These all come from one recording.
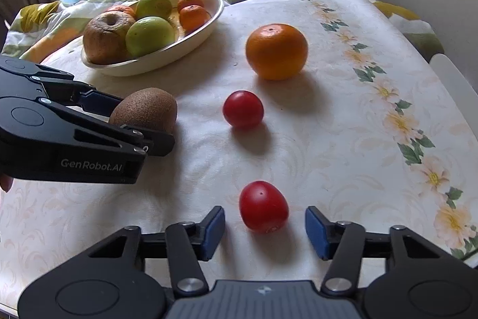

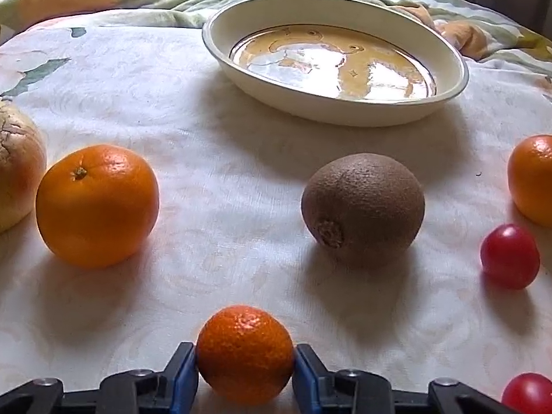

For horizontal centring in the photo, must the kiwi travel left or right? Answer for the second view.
Left

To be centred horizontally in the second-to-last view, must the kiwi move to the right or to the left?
Right

